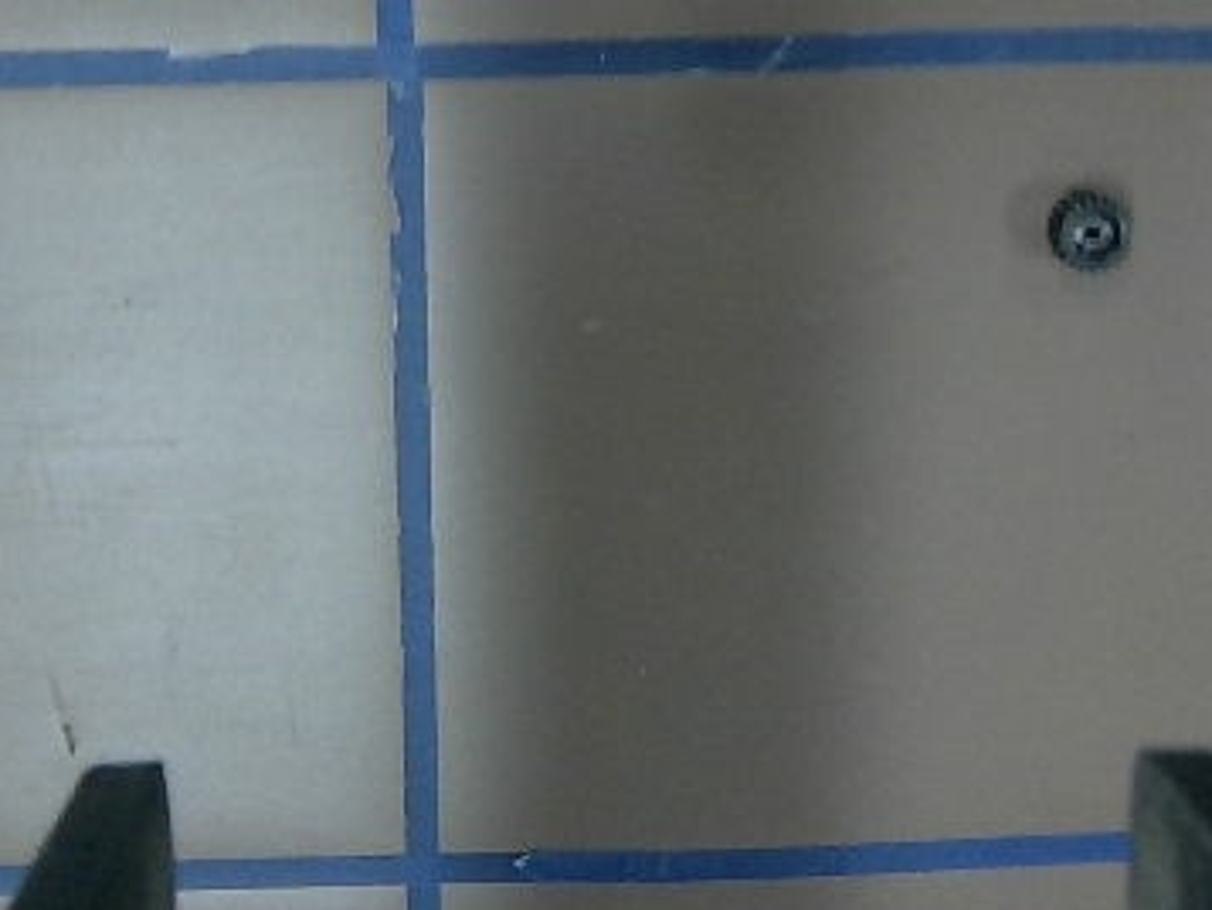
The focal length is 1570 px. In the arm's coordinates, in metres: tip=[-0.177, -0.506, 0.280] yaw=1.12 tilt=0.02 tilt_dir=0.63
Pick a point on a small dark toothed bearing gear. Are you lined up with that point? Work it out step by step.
Small dark toothed bearing gear: at (1088, 225)
Where the gripper would land: (548, 301)
Gap right in the image ≈ 0.150 m
Gap up in the image ≈ 0.018 m
Image right, in the arm's axes = (cos(yaw), sin(yaw)) = (cos(1.12), sin(1.12)) = (0.436, 0.900)
Image up, in the arm's axes = (-sin(yaw), cos(yaw)) = (-0.900, 0.436)
Move = gap right × image right + gap up × image up = 0.150 × (0.436, 0.900) + 0.018 × (-0.900, 0.436) = (0.049, 0.143) m
Goal = tip + move = (-0.177, -0.506) + (0.049, 0.143) = (-0.128, -0.363) m
Distance to move = √(0.049² + 0.143²) = 0.151 m
Lined up (within 0.02 m)? 0.151 ≥ 0.02, so no
